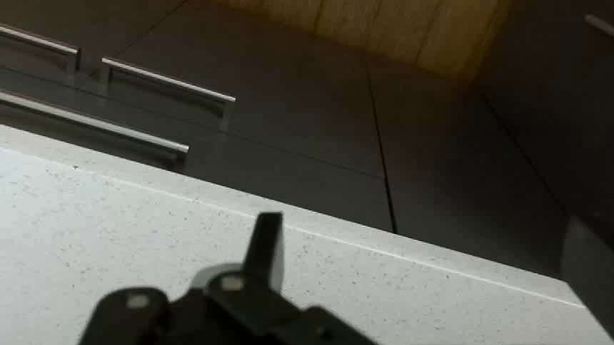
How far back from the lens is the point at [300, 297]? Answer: 0.526 meters
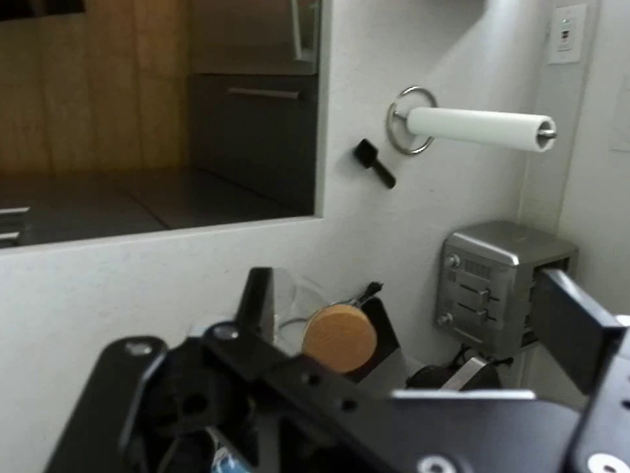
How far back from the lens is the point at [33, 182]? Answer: 1.270 meters
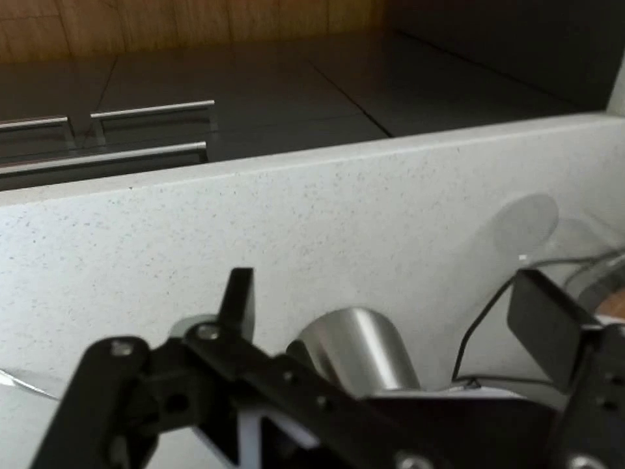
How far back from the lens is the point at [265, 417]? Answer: 0.089 meters
